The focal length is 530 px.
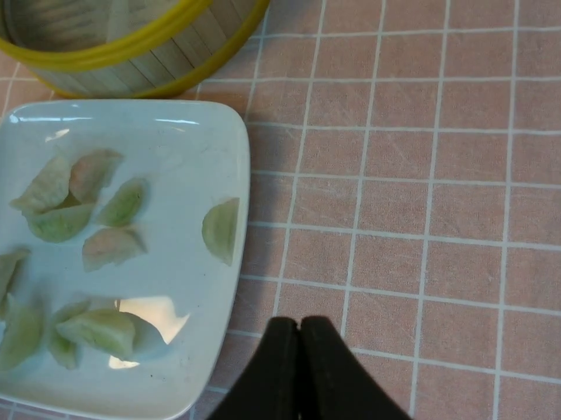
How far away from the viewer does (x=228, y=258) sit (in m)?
0.374

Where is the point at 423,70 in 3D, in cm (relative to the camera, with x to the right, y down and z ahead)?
(10.5, -10.2, 39.0)

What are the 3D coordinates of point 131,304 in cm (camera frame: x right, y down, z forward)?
(-11.0, 7.0, 39.1)

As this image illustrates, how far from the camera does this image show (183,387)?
35.5cm

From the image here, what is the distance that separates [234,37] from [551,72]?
23.6cm

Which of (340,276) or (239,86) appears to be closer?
(340,276)

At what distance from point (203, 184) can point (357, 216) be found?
12.1cm

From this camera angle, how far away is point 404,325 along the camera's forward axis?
340 millimetres

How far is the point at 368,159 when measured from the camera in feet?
1.250

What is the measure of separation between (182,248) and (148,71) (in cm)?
14.0

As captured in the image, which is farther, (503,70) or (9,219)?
(9,219)

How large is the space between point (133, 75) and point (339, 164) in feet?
0.568

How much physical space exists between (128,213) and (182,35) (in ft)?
0.458

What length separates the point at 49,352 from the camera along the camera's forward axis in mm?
394

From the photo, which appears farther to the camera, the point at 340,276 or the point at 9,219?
the point at 9,219

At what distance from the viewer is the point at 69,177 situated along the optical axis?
0.414 metres

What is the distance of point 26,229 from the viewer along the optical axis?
0.435 metres

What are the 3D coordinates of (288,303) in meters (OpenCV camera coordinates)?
(0.005, 0.065, 0.365)

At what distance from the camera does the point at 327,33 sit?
422 millimetres

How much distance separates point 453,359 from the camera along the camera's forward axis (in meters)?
0.327
